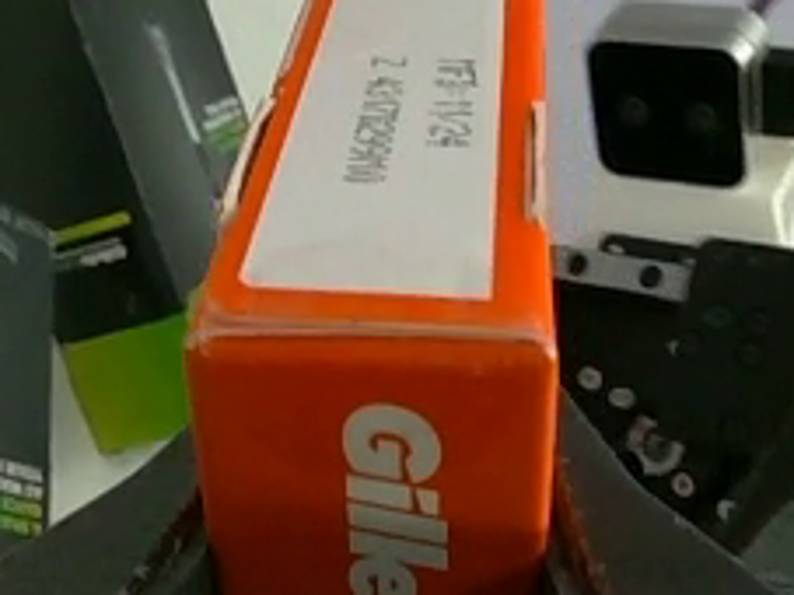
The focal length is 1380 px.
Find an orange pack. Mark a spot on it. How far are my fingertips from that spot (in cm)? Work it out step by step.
Where the fingertips would meet: pixel (408, 391), depth ≈ 14.9 cm
Orange pack: pixel (372, 337), depth ≈ 8.8 cm
Ahead = object depth - fingertip depth = 8.8 - 14.9 = -6.1 cm
Right of the fingertips ≈ 0.0 cm
Down from the fingertips ≈ -1.0 cm
Straight-line distance = √(ahead² + right² + down²) = √((-6.1)² + 0.0² + (-1.0)²) = 6.2 cm
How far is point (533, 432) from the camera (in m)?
0.090
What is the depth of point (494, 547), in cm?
9.5
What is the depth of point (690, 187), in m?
0.358
